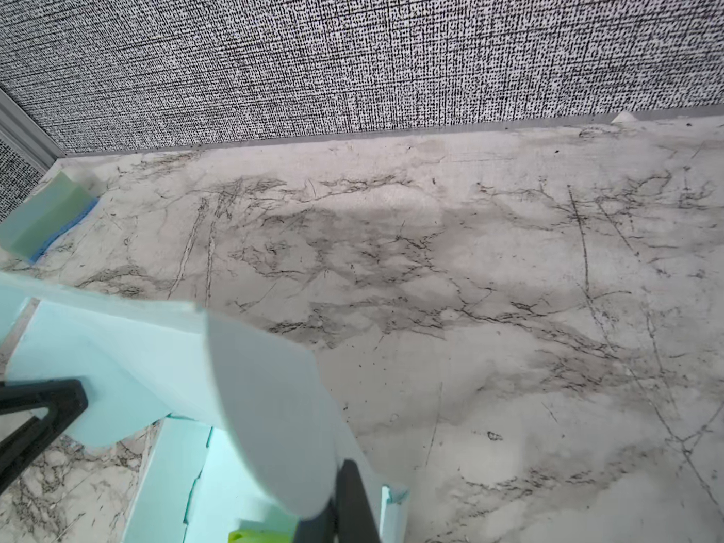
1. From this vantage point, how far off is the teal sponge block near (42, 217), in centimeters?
~43.0 cm
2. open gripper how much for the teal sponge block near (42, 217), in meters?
~0.062 m
